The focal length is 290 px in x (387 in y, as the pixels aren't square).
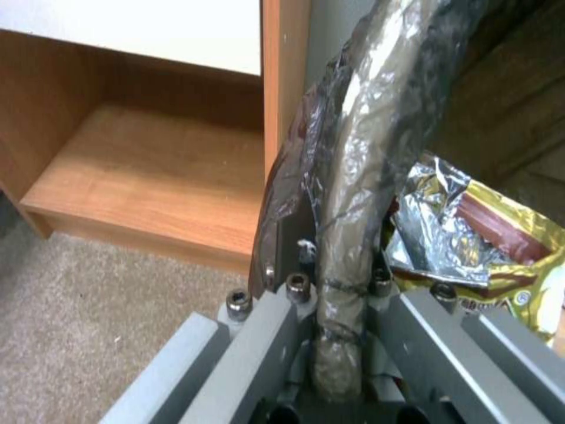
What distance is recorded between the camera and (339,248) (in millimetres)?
83

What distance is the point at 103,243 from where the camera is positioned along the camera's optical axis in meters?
0.47

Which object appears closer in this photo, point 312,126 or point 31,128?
point 312,126

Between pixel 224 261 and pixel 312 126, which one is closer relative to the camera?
pixel 312 126

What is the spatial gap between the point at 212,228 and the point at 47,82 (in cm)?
30.3

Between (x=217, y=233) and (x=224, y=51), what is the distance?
0.714 ft

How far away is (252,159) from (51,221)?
330mm

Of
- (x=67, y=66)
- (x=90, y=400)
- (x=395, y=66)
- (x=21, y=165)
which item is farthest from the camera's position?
(x=67, y=66)

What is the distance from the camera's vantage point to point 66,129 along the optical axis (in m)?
0.47

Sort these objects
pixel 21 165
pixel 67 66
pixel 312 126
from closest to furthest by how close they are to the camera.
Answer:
1. pixel 312 126
2. pixel 21 165
3. pixel 67 66

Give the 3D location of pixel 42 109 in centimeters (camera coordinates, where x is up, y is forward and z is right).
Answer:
(11.7, 42.4, -35.9)

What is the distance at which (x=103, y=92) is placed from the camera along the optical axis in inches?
21.19

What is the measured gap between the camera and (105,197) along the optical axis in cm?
42.5

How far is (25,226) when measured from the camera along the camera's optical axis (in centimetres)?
47.1

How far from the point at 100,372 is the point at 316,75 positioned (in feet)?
1.68

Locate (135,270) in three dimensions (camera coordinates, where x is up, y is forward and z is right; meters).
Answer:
(-0.066, 0.449, -0.231)

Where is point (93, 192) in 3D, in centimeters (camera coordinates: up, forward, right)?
(2.5, 42.8, -28.4)

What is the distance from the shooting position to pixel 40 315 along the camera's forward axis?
40.5 centimetres

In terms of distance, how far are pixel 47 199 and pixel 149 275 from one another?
0.16 m

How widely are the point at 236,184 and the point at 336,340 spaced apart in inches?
15.14

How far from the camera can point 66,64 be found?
45.5 centimetres

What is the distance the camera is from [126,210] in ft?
1.36

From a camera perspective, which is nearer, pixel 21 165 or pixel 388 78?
pixel 388 78
